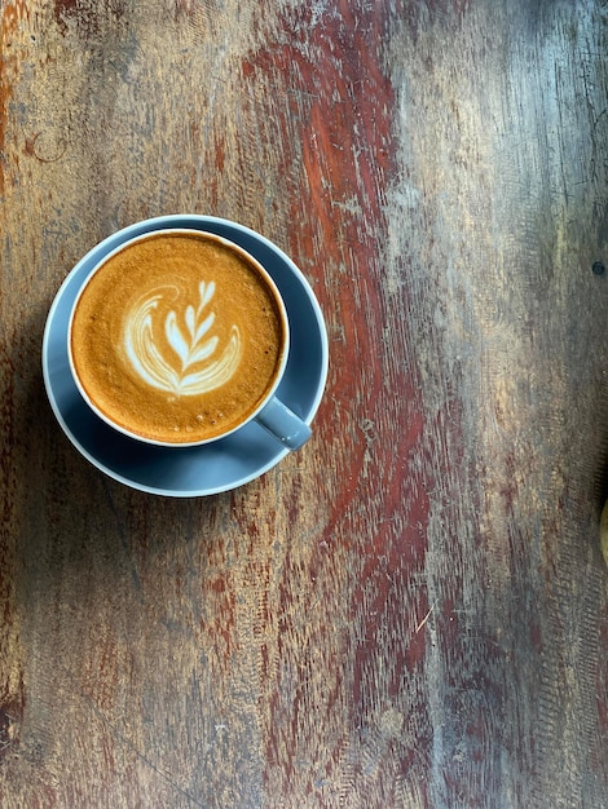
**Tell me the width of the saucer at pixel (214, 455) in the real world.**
0.133 metres

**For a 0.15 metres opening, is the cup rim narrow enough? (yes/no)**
yes

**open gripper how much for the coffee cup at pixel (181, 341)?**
0.100 metres

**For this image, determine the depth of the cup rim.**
0.536 metres

